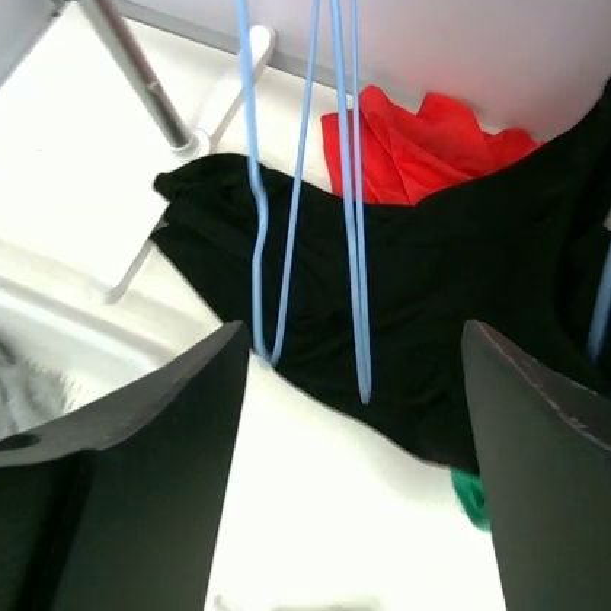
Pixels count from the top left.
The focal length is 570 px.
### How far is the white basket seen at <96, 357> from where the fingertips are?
16.7 inches.

